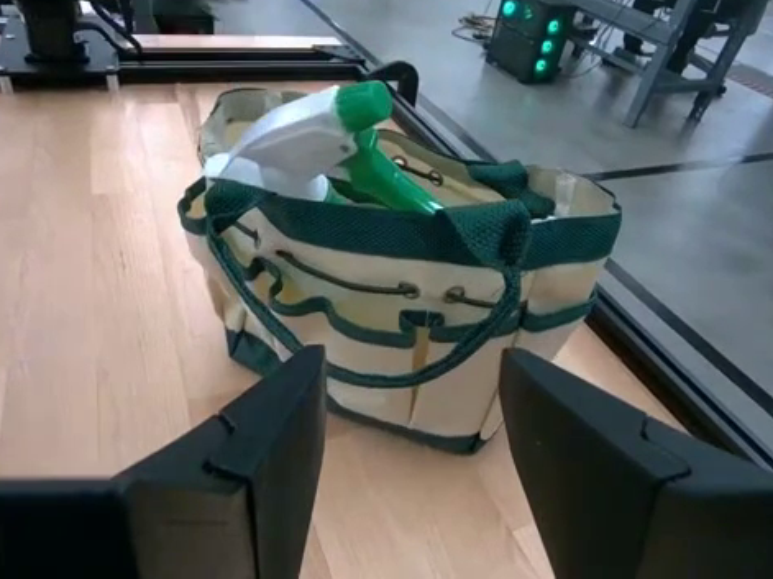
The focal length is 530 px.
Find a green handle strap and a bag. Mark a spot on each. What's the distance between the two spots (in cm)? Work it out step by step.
Green handle strap: at (491, 227), depth ≈ 22.1 cm
Bag: at (417, 291), depth ≈ 24.3 cm
Offset across the image ≈ 3.9 cm
Depth offset = 24.3 - 22.1 = 2.2 cm
Total distance = √(offset across the image² + depth offset²) = √(3.9² + 2.2²) = 4.5 cm
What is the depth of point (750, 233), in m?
2.27
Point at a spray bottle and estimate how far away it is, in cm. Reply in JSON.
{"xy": [309, 141], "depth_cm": 23.0}
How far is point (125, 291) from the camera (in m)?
0.37
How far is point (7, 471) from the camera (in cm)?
26.3
